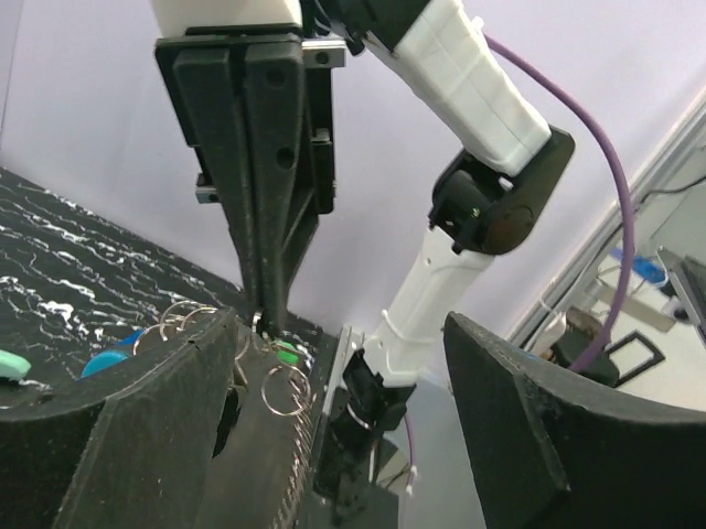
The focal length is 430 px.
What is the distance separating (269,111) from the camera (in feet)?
0.581

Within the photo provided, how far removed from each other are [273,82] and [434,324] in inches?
14.40

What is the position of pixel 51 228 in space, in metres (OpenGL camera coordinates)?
(-0.477, 0.064, -0.694)

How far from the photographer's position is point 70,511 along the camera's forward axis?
63 mm

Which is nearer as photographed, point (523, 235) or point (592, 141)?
point (523, 235)

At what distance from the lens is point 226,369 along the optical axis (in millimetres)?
136

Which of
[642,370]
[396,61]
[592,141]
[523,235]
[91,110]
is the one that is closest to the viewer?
[396,61]

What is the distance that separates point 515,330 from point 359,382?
1.353 ft

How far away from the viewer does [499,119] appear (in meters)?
0.352

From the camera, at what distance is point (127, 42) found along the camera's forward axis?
2.328 feet

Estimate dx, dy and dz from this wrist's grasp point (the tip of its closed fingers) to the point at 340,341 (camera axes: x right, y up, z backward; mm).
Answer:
(-7, -122, -681)

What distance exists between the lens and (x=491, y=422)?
4.00 inches

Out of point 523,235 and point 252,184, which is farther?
point 523,235

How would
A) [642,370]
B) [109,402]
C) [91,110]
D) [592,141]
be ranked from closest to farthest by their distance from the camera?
[109,402] → [592,141] → [91,110] → [642,370]

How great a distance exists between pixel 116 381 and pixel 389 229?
71.3 cm

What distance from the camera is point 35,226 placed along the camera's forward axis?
68.2 centimetres

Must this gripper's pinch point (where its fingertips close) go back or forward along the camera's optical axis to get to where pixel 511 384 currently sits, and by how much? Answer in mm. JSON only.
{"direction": "back", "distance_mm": 60}

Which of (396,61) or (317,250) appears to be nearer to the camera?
(396,61)

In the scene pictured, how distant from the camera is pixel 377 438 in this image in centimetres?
57.4

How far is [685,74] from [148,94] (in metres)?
0.849

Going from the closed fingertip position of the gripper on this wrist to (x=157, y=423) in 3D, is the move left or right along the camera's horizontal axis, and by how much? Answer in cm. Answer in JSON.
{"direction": "left", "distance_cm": 3.6}

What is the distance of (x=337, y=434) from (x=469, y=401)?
0.498m

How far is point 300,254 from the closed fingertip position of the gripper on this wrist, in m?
0.085

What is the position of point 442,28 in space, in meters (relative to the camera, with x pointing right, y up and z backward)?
(0.066, 0.161, -0.287)

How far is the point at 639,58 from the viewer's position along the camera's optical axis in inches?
24.97

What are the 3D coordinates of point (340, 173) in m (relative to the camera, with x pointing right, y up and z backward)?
(-0.008, 0.164, -0.749)

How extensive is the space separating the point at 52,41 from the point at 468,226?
0.771m
